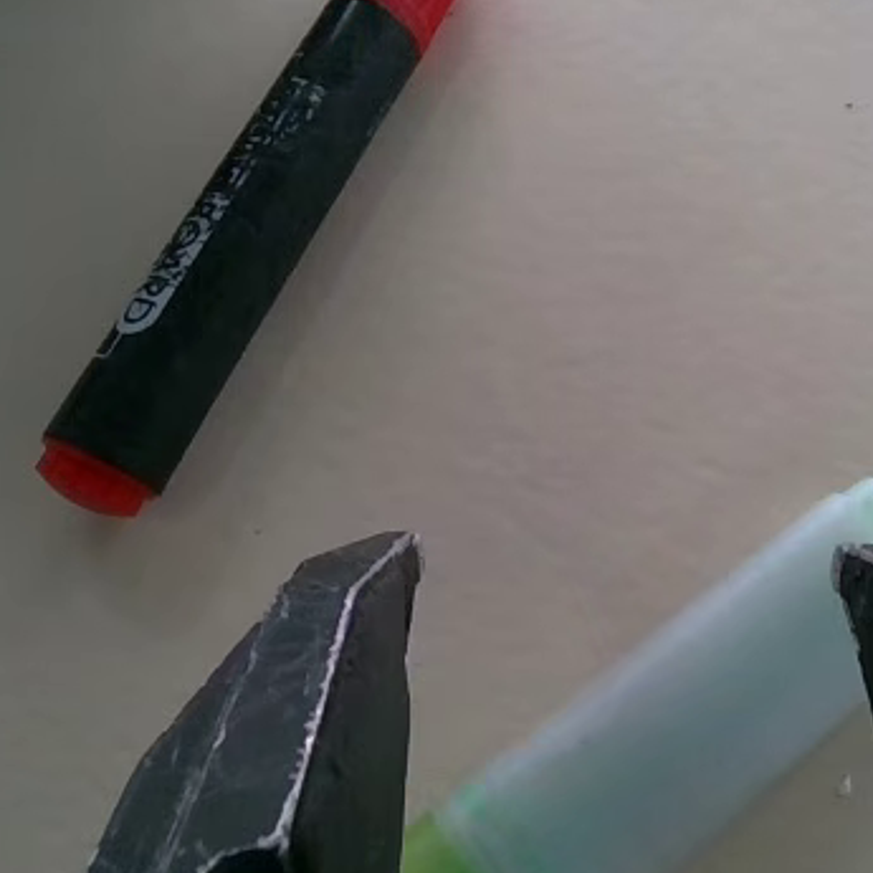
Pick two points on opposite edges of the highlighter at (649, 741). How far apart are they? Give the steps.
True size ≈ 2.4 cm
Endpoints: (600, 679), (719, 830)
Apparent size = √((719 − 600)² + (830 − 679)²) = 192 px
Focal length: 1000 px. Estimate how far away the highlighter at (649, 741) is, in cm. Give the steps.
Distance = focal length × true size / apparent size = 1000 × 2.4 / 192 = 12.5 cm
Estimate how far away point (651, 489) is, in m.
0.146
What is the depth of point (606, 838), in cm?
12.4
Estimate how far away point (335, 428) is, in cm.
15.1
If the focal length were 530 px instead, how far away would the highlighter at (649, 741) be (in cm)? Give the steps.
Distance = focal length × true size / apparent size = 530 × 2.4 / 192 = 6.6 cm
